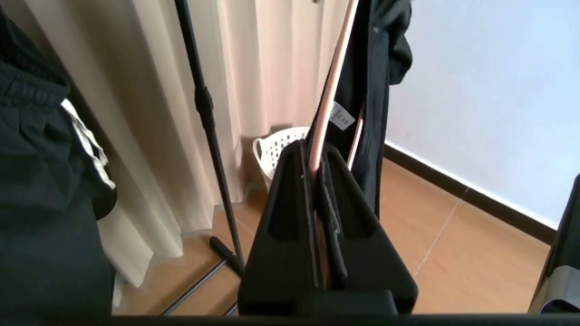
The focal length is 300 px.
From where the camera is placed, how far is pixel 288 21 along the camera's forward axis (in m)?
1.047

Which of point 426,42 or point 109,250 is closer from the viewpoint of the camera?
point 109,250

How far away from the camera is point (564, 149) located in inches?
41.03

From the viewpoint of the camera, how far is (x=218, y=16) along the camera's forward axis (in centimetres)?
78.8

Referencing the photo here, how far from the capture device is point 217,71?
0.893 m

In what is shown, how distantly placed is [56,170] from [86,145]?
109mm

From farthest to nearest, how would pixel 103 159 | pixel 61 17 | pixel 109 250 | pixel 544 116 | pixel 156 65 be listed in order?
pixel 544 116 > pixel 109 250 > pixel 156 65 > pixel 61 17 > pixel 103 159

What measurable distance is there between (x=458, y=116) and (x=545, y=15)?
428 millimetres

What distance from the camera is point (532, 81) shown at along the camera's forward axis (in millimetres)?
1004

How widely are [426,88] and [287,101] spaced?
1.971ft

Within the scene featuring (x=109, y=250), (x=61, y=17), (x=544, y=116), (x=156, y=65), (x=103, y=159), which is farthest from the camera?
(x=544, y=116)

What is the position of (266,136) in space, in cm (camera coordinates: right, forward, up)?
(-8.8, 126.5, 11.3)

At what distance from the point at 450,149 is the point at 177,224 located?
1.225 m

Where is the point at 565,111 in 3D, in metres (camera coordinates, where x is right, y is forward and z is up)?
(0.919, 0.985, 0.169)

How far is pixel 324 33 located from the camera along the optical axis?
1.257 metres

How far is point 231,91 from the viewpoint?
1.011 metres

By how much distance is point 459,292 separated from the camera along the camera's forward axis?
1.121 m

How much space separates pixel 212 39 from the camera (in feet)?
2.710

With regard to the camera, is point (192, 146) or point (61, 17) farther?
point (192, 146)

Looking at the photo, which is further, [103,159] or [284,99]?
[284,99]

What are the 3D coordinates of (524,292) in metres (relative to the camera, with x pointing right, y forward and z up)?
(0.900, 1.127, -0.496)

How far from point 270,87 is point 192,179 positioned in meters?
0.463

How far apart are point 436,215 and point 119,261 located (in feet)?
4.237
